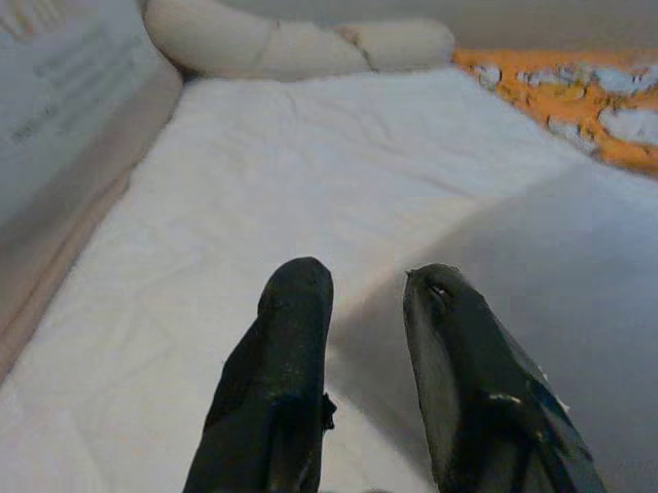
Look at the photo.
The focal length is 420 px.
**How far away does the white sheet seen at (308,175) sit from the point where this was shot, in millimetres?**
Looks like 631 millimetres.

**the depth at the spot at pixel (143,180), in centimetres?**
62 centimetres from the camera.

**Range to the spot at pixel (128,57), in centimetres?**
Depth: 70 centimetres.

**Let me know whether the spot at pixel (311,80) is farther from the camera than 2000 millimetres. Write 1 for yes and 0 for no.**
0

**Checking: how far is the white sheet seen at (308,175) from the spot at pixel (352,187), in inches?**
Best guess: 3 inches.

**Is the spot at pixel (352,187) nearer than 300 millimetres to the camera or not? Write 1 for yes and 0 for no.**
0

